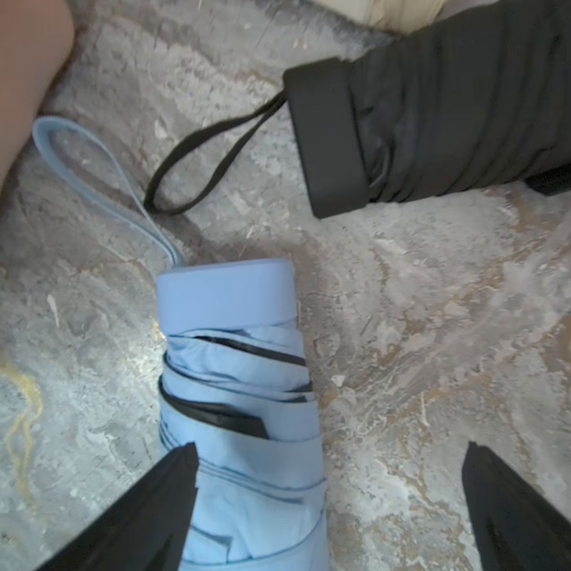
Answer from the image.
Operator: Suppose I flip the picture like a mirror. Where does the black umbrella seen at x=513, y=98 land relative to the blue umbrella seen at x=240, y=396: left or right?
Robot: left
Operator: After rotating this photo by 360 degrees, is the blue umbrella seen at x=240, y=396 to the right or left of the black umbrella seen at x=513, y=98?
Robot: left
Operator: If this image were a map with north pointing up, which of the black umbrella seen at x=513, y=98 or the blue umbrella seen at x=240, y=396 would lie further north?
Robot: the black umbrella
